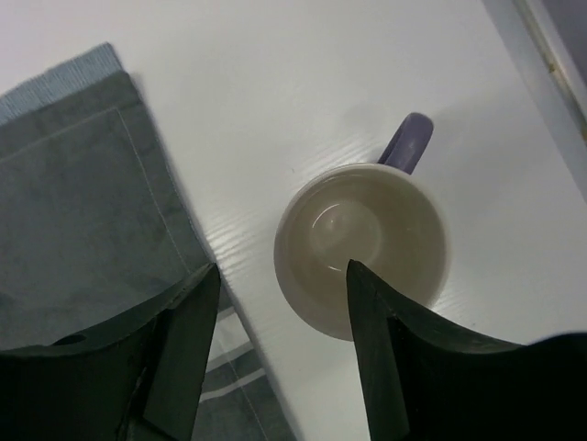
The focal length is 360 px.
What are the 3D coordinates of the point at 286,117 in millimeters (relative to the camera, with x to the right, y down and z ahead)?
(-7, -79, 271)

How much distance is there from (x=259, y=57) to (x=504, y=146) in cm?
19.4

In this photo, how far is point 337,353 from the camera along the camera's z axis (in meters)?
0.27

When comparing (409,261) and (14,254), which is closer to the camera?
(409,261)

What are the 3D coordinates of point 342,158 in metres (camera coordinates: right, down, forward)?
(0.035, -0.048, 0.269)

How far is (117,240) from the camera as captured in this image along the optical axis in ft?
0.90

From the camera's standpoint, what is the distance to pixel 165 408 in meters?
0.09

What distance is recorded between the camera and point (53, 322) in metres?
0.28

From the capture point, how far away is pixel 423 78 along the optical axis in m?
0.27

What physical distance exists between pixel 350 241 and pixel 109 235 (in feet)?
0.59

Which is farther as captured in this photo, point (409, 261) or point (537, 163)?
point (537, 163)

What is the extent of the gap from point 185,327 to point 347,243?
0.512ft

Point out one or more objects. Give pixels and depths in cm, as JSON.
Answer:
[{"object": "purple handle", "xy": [409, 143], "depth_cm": 21.3}, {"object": "raised rail", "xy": [545, 53], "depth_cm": 26.5}]

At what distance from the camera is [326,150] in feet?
0.89

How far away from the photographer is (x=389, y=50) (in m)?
0.27

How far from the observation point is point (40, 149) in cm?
27.4

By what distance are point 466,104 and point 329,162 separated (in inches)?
4.29
